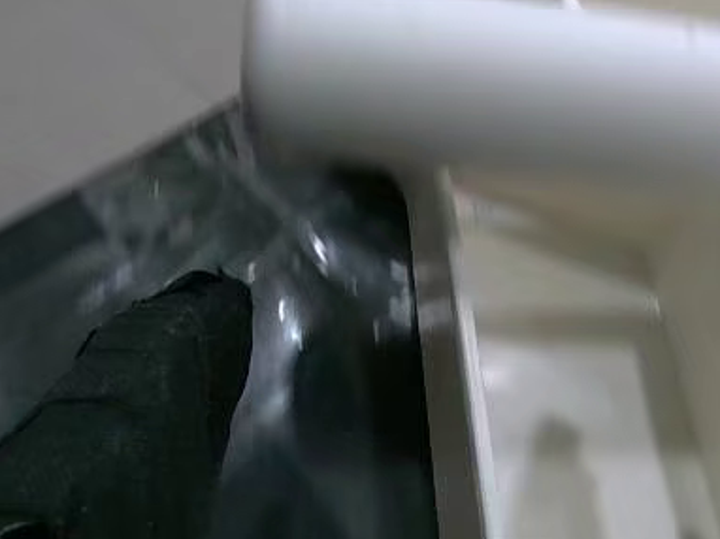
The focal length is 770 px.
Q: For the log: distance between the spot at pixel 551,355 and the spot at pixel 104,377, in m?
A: about 0.166m
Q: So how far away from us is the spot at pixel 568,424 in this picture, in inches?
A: about 8.0in
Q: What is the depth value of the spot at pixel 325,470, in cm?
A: about 20.4cm
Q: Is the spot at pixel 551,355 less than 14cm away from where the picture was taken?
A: nope
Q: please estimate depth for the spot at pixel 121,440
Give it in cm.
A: about 7.0cm
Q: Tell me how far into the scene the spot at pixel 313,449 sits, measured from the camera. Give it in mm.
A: about 207mm
